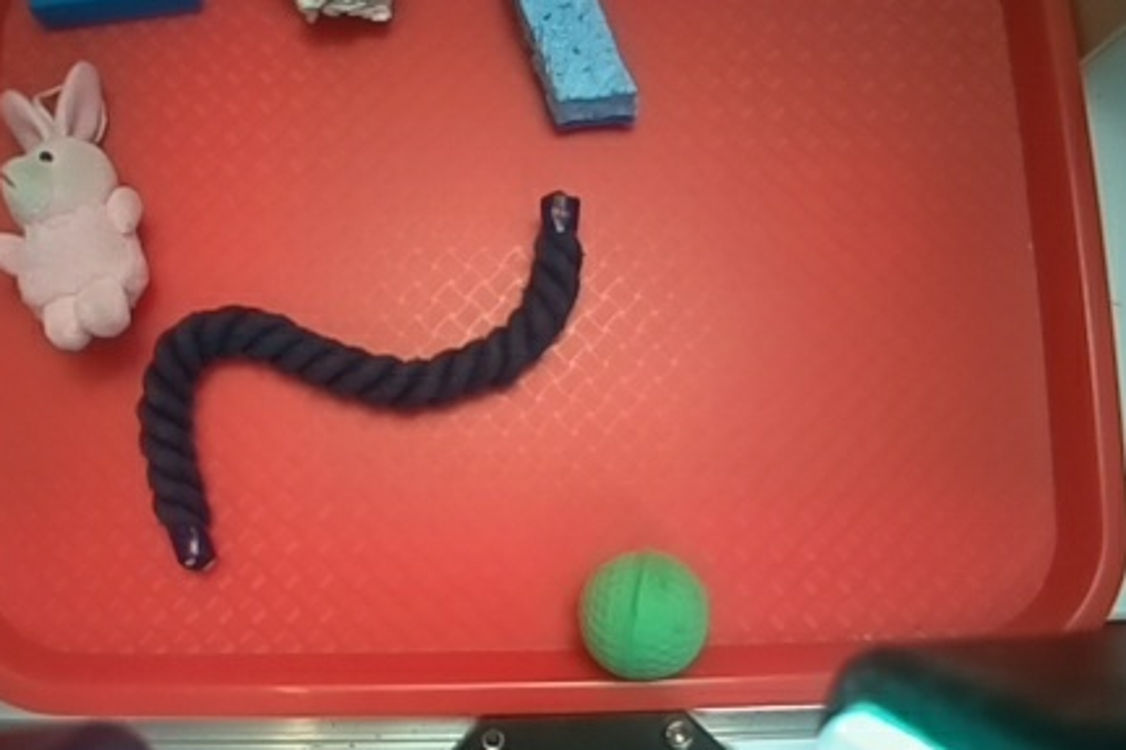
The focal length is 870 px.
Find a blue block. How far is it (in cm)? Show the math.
Location: (586, 79)
Edges: (530, 43), (604, 19)
Apparent span = √((604 − 530)² + (43 − 19)²) = 78 px
Actual span ≈ 2.6 cm
Distance from the camera = focal length × actual span ÷ apparent span = 870 × 2.6 ÷ 78 = 29.0 cm
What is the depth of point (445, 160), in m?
0.30
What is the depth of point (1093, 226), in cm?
28.6
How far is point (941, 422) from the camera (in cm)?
28.9
